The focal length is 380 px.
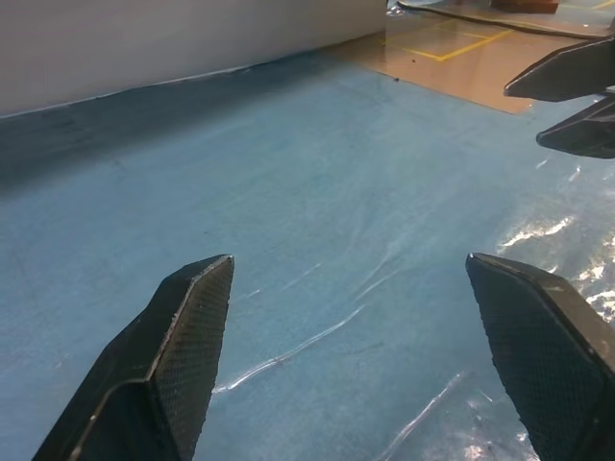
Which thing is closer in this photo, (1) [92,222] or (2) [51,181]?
(1) [92,222]

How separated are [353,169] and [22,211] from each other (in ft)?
0.863

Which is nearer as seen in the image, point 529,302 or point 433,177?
point 529,302

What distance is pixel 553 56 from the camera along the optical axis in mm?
200

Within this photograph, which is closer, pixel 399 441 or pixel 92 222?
pixel 399 441

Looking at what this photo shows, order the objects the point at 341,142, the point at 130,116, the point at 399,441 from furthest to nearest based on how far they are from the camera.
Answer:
1. the point at 130,116
2. the point at 341,142
3. the point at 399,441

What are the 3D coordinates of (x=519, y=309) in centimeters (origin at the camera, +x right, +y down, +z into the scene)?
(4.5, 1.6, 8.0)

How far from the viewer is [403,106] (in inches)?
16.55

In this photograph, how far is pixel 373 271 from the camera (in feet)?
0.735

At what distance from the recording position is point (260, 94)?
458 mm

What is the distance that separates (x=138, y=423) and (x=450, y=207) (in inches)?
9.90

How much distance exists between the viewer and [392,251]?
23.7cm

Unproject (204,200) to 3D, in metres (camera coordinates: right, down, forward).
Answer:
(-0.081, -0.026, 0.289)

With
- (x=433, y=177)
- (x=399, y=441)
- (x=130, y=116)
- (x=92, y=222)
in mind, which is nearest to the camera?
(x=399, y=441)

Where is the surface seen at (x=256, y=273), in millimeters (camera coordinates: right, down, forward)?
(-32, 24, 227)

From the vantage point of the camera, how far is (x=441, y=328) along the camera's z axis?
0.193 meters

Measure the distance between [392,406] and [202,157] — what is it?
26.6cm

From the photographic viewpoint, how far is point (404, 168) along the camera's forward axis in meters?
0.316

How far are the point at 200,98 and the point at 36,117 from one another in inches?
7.21

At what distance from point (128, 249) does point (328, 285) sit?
13.6 centimetres

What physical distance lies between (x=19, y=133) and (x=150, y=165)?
0.595 feet

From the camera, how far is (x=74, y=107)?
17.38 inches

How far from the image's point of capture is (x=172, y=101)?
45.0 cm
